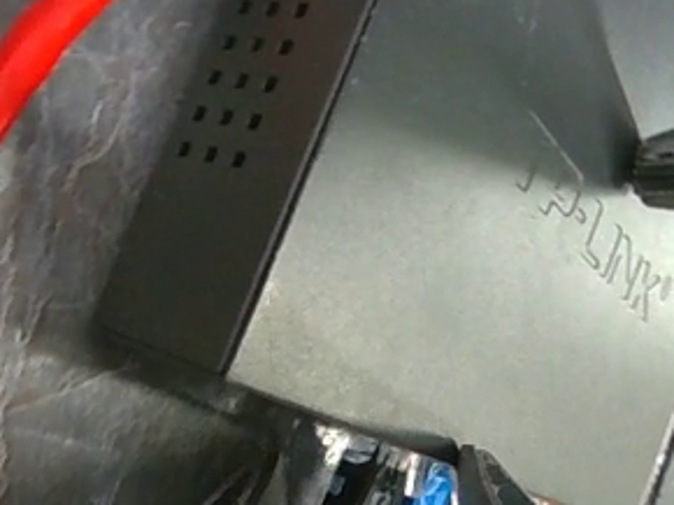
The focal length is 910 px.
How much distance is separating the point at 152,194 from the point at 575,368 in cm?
9.2

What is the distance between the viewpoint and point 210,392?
0.453 ft

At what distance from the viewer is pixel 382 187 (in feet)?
0.378

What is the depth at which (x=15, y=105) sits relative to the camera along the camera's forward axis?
9.8 centimetres

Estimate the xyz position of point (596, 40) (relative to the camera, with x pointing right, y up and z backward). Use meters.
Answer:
(0.043, 0.034, -0.152)

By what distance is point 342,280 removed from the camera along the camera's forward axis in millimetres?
113

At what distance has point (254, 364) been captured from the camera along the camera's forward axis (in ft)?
0.339

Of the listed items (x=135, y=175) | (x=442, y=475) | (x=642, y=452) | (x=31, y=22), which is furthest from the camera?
(x=642, y=452)

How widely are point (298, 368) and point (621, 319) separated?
98 mm

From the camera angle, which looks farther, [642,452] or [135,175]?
[642,452]

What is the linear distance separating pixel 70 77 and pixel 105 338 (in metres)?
0.033

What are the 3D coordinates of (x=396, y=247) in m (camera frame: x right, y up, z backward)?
(0.008, 0.000, -0.120)

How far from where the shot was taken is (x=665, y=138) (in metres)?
0.165

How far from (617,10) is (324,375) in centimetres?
8.5

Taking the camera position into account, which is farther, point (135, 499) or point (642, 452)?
point (642, 452)

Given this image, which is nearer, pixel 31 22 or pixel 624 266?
pixel 31 22

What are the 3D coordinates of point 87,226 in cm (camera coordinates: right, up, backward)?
(-3.1, 0.3, -11.7)

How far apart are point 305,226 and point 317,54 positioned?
0.068 ft

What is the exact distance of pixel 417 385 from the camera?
13.0 cm

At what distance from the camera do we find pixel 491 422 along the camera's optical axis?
0.489 feet

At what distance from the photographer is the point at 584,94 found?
15.2 centimetres

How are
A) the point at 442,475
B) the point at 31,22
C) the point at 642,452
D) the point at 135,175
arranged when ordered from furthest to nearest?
the point at 642,452, the point at 442,475, the point at 135,175, the point at 31,22
